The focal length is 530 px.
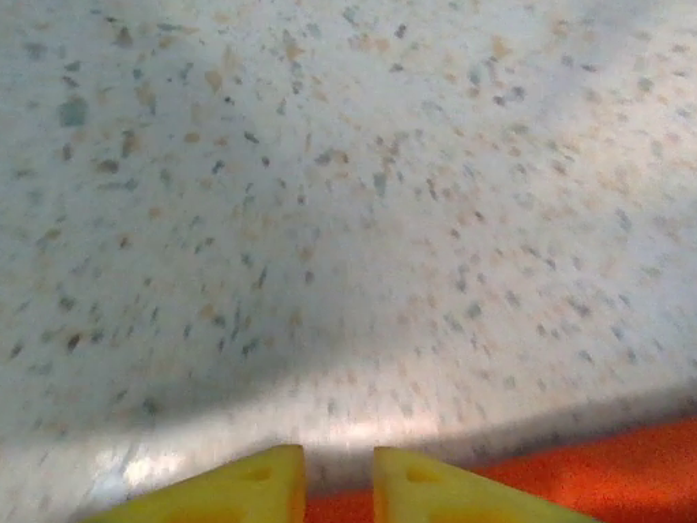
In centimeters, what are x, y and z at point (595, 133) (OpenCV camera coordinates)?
(5.2, -2.7, 11.4)

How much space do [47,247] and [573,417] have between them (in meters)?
0.12

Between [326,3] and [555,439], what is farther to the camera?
[555,439]

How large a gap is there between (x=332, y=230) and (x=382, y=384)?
1.40 inches

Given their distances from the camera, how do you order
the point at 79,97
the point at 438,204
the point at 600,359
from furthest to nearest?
the point at 600,359, the point at 438,204, the point at 79,97

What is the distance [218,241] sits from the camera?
9.6 cm

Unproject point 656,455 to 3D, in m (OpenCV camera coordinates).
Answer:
(0.073, 0.046, 0.126)

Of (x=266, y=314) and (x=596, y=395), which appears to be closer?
(x=266, y=314)

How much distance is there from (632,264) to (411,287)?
5.6 cm

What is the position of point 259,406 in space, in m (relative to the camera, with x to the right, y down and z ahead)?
(-0.018, 0.029, 0.105)

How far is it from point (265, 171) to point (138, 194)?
0.02 metres

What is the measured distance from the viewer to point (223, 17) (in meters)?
0.09

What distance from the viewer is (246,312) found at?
3.94 inches

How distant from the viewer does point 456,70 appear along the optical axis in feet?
0.33

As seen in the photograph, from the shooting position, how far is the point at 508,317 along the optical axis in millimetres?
118

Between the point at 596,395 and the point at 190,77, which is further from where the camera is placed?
the point at 596,395

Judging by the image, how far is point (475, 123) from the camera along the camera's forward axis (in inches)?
4.15

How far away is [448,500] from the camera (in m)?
0.07

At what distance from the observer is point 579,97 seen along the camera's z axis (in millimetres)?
111

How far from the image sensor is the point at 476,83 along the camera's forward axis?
0.340 feet

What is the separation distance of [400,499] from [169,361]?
0.05 meters

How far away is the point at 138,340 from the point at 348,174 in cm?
4.9

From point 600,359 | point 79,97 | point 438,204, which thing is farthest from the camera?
point 600,359
